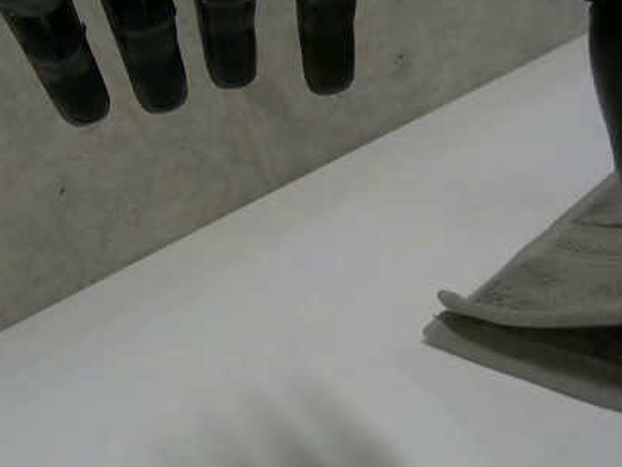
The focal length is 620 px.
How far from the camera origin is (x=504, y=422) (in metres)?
0.254

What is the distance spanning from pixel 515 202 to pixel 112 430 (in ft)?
1.051

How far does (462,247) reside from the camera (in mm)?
417

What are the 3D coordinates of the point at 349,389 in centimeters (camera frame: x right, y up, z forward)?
(2.0, -8.1, 31.4)

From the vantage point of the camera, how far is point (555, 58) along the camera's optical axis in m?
0.824

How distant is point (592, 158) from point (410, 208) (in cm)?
15.2

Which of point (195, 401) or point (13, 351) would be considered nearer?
point (195, 401)

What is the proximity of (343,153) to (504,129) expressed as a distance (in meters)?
0.205

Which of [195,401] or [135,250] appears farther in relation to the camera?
[135,250]

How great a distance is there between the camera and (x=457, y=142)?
65.0 centimetres

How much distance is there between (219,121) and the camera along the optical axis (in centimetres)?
70.0

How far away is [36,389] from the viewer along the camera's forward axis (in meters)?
0.465

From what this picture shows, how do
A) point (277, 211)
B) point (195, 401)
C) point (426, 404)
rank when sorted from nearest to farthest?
point (426, 404), point (195, 401), point (277, 211)

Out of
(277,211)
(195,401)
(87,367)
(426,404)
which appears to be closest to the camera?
(426,404)

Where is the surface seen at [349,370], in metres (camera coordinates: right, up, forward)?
(0.021, -0.074, 0.330)

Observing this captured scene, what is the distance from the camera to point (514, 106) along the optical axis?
0.697 metres

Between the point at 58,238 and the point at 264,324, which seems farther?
the point at 58,238

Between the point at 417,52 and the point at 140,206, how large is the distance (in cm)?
38.6

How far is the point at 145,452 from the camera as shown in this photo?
13.04 inches

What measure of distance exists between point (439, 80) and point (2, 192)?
52.4 centimetres

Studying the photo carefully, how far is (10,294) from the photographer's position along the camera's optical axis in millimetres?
642

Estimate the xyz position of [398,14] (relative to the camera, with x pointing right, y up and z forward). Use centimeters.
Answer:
(10.6, 26.3, 76.4)

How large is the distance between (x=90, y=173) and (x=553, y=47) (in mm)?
636
